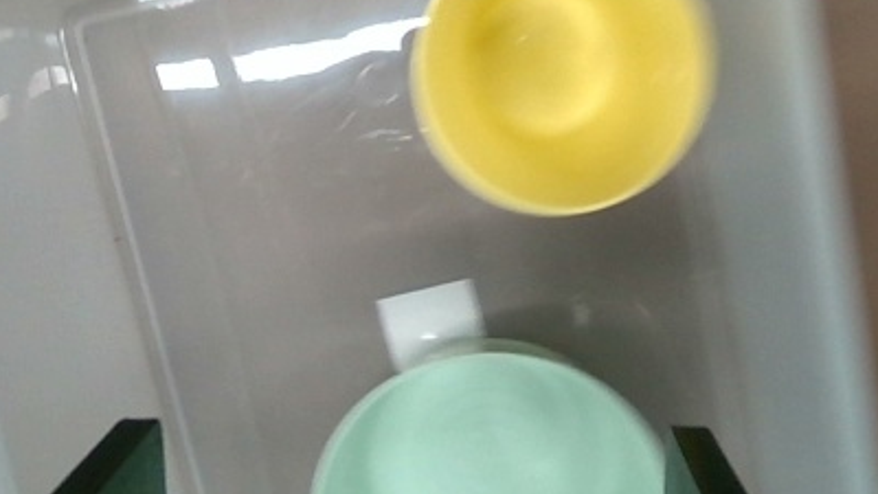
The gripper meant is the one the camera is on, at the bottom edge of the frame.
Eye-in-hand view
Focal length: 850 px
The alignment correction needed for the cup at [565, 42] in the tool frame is 4 cm to the right and 9 cm up.
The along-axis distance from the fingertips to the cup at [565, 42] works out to 14 cm.
